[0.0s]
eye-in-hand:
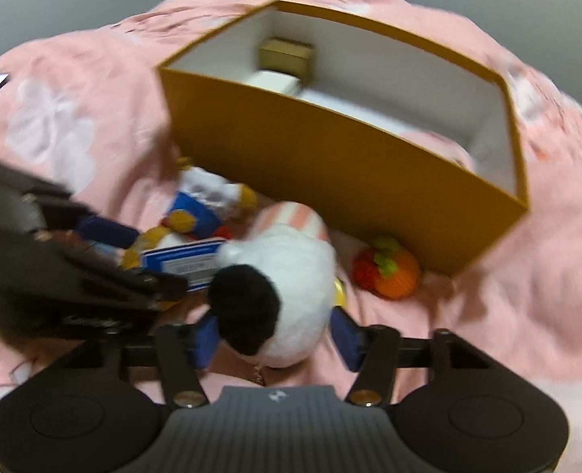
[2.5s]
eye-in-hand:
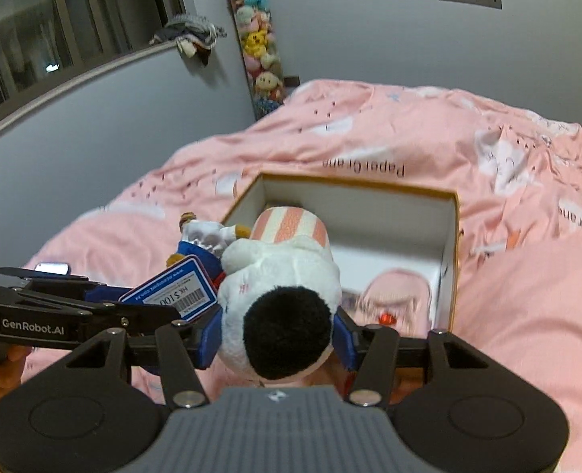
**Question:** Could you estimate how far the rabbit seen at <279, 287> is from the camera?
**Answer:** 12.8 cm

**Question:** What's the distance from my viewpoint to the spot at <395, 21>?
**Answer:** 147.7 cm

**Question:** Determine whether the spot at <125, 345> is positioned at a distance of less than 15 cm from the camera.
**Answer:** yep

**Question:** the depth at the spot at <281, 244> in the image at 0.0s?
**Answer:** 15.3 cm

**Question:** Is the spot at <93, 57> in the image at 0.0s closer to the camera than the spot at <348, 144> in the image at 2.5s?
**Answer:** yep

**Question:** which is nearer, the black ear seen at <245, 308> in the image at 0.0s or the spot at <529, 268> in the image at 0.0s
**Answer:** the black ear seen at <245, 308> in the image at 0.0s

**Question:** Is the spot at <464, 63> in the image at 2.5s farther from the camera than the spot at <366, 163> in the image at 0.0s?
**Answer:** yep

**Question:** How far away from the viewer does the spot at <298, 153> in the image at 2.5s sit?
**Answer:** 65.4 cm

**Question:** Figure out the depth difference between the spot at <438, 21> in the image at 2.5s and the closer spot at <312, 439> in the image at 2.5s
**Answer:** 130.5 cm

